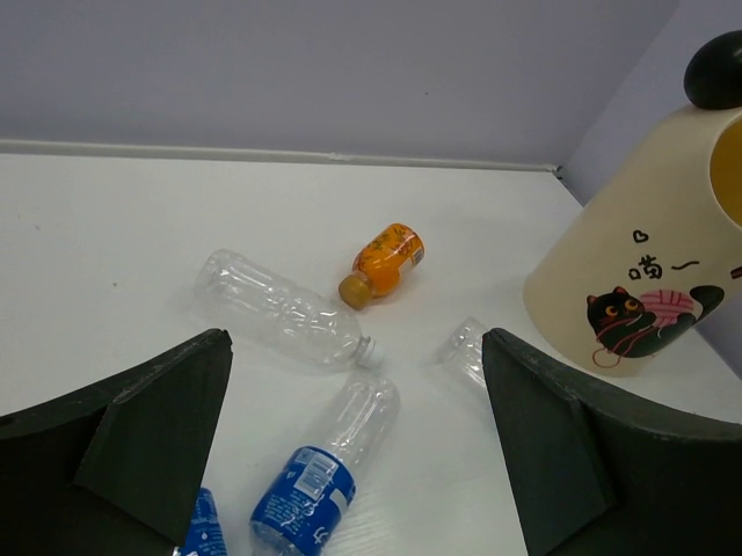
The orange bottle at <383, 263> stays where it is. Does the shorter blue-labelled bottle at <295, 520> need to move up or down in the image to get there?
Up
In this view, are the fingertips located to the left of the orange bottle at <383, 263>? Yes or no?
Yes
Quick one: left or right to back the gripper off from the shorter blue-labelled bottle at <295, 520>?
Right
Would the gripper fingertips undershoot the orange bottle at <383, 263> given a forward move of 100 millimetres? Yes or no?
Yes
If the gripper picked up the orange bottle at <383, 263>, would it bring it closer to the camera or farther from the camera to place it at the shorter blue-labelled bottle at <295, 520>?
Closer
